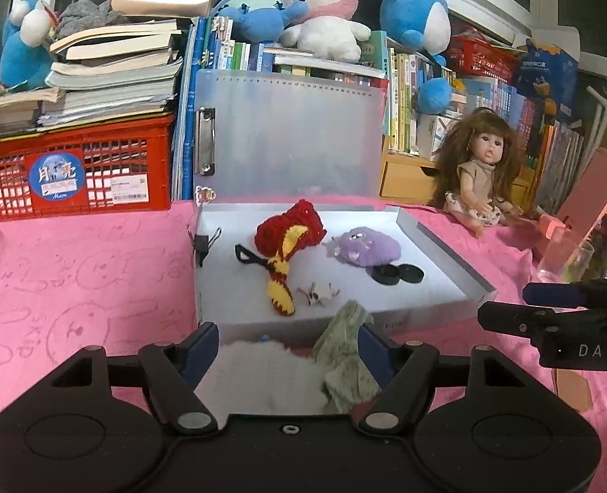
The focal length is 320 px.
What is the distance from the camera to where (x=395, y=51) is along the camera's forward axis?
54.5 centimetres

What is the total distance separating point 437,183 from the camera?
24.47 inches

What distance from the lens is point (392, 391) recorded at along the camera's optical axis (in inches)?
2.76

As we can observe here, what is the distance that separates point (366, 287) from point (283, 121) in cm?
29.4

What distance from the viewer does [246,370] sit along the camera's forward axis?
0.175 meters

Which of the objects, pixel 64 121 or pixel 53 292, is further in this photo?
pixel 64 121

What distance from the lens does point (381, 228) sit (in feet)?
1.547

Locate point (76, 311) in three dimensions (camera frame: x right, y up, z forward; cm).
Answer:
(-21.1, -6.0, 23.9)

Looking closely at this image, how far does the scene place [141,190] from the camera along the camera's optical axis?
0.437 meters

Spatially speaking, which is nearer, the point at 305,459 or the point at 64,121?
the point at 305,459

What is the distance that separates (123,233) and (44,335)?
201 mm

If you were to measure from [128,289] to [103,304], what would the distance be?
0.032m

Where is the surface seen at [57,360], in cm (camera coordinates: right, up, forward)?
(-19.6, -9.1, 18.7)

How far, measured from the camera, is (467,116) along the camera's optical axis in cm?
55.5

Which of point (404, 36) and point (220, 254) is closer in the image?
point (220, 254)

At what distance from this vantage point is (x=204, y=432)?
5.4 cm

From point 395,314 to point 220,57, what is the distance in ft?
1.379

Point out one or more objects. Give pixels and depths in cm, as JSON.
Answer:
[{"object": "shallow white box", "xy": [441, 255], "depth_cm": 39.4}, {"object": "purple plush", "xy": [366, 248], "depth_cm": 35.4}, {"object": "red crate", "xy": [69, 169], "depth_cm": 38.2}]
